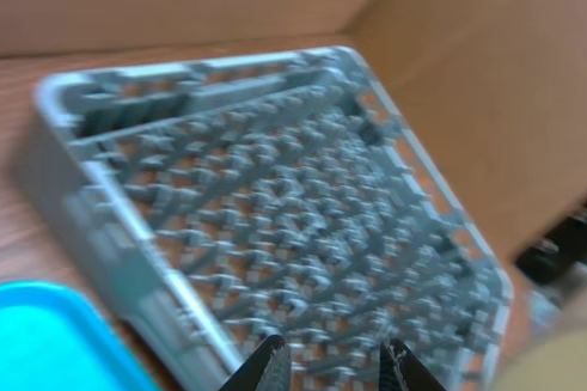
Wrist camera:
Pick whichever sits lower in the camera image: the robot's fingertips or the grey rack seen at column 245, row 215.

the robot's fingertips

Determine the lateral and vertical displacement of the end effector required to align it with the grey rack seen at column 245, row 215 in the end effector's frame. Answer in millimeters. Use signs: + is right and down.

[-105, 127]

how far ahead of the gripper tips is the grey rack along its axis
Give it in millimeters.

335

